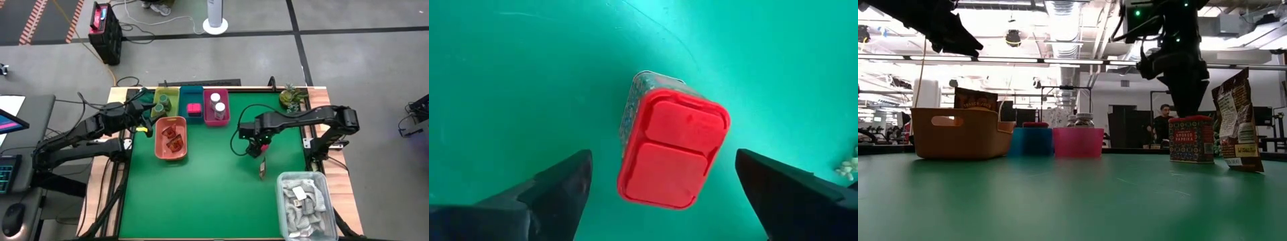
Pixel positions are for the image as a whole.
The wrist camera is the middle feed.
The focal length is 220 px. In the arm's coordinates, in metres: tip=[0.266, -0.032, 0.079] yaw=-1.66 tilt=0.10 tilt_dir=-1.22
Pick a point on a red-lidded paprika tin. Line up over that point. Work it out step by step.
Red-lidded paprika tin: pixel (671, 148)
Where the gripper would land: (666, 153)
Offset right in the picture ~ 0.003 m
Offset up in the picture ~ 0.002 m
Picture right, in the arm's axes = (cos(yaw), sin(yaw)) = (cos(-1.66), sin(-1.66)) = (-0.089, -0.996)
Picture up, in the arm's axes = (-sin(yaw), cos(yaw)) = (0.996, -0.089)
Move = offset right * picture right + offset up * picture up = 0.003 * (-0.089, -0.996) + 0.002 * (0.996, -0.089) = (0.002, -0.003) m
Target = tip + move = (0.266, -0.032) + (0.002, -0.003) = (0.268, -0.035) m
Distance to move = sqrt(0.002**2 + (-0.003)**2) = 0.004 m
Lined up before moving (within 0.02 m)? 0.004 < 0.02, so yes
